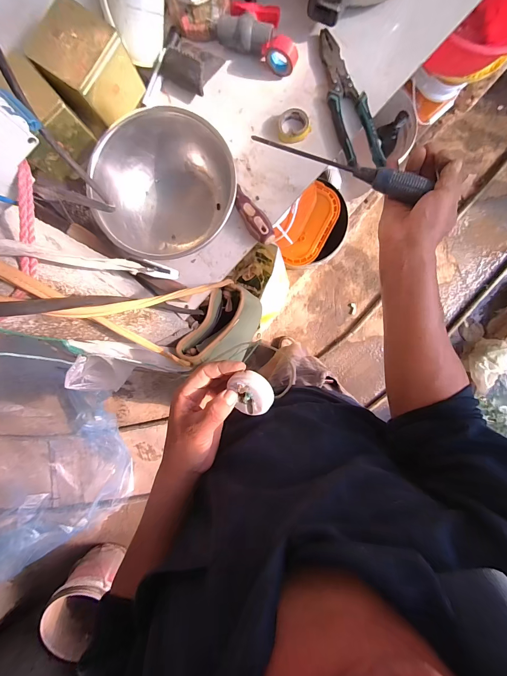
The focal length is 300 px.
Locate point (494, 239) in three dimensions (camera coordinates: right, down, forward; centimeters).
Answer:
(116.9, -47.7, 146.5)

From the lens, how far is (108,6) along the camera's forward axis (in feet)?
1.245

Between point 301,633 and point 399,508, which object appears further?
point 399,508

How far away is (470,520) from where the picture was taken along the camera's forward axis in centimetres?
22.4

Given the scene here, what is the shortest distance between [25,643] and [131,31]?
216.5 centimetres

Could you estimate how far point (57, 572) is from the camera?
153.9 cm

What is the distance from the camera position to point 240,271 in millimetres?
839

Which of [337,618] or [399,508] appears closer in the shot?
[337,618]

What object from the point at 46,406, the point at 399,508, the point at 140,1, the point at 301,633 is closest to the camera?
the point at 301,633

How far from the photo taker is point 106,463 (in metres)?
1.352

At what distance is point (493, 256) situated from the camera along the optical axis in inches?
57.35

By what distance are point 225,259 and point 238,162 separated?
150 mm

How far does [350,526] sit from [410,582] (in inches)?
2.07

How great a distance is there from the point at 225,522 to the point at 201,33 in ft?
2.194

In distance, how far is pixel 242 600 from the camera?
0.690ft

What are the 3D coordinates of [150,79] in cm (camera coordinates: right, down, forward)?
(-16.0, -40.0, 46.7)

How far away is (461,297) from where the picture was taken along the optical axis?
1.468 meters

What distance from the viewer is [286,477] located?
0.316m

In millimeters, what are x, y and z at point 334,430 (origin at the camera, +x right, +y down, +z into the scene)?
(99, 113, 370)

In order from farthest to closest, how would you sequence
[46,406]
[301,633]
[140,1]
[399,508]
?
[46,406]
[140,1]
[399,508]
[301,633]

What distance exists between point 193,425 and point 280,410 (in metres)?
0.131

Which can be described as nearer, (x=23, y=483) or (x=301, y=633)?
(x=301, y=633)

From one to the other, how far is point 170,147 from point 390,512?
0.524 metres
